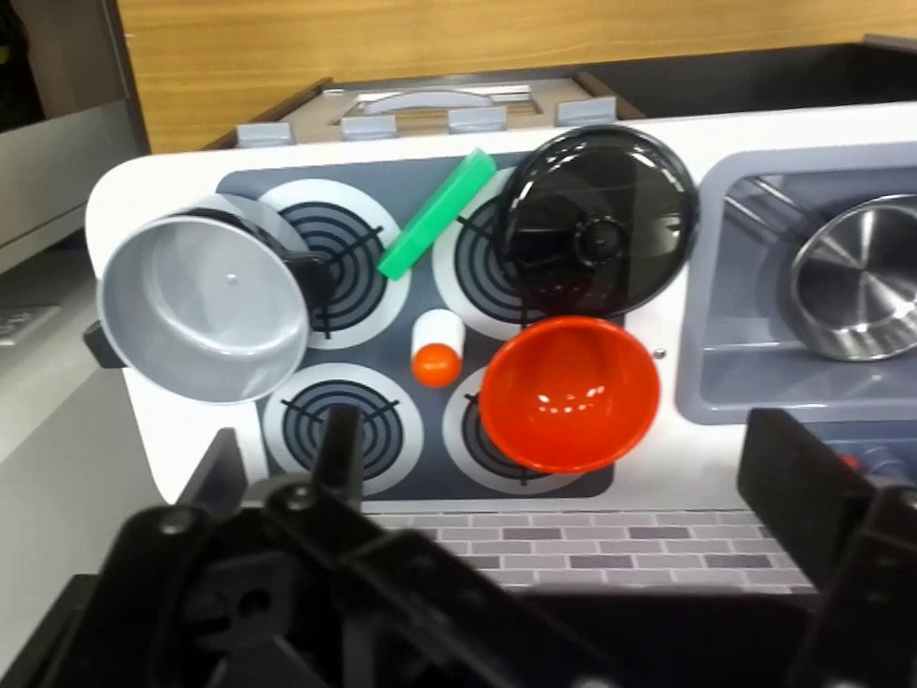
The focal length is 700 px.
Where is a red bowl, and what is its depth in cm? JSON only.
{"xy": [568, 396], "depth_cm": 46.3}
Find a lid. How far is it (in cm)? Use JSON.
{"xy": [568, 211], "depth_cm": 42.2}
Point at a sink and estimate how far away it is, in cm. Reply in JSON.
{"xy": [827, 391], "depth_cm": 50.0}
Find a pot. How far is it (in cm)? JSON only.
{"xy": [204, 311], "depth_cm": 48.5}
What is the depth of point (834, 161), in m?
0.401
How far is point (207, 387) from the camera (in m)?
0.463
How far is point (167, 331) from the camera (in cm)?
48.2
